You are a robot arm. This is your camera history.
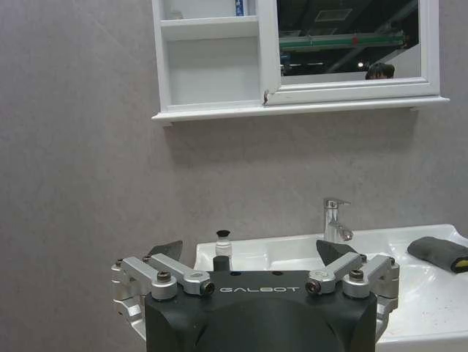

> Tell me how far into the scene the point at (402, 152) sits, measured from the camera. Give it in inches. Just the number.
29.5
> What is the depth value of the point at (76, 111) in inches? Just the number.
28.1
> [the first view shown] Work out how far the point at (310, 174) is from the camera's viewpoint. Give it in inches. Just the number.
29.5
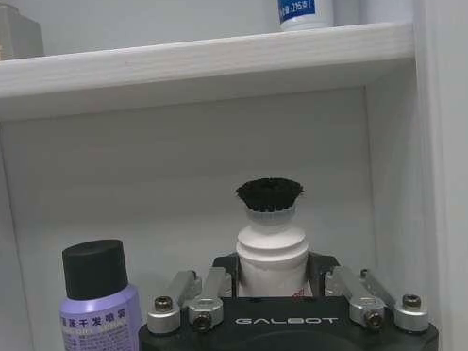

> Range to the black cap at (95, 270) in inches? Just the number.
8.0
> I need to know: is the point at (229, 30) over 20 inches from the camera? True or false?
False.
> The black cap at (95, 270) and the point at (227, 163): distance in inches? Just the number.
4.3
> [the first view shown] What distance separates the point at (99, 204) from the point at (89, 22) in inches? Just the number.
17.8
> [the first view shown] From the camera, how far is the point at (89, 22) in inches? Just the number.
27.5
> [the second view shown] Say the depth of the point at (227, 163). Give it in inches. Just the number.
10.3
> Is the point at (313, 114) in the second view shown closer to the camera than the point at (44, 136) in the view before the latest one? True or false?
True.
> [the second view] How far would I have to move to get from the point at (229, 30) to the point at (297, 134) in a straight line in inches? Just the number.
3.4
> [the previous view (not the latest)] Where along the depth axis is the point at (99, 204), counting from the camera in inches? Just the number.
28.8
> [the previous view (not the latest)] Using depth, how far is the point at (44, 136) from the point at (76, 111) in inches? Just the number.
4.2
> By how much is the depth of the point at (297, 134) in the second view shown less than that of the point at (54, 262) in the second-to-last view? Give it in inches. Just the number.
19.2
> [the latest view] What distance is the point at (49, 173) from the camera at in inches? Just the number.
10.7
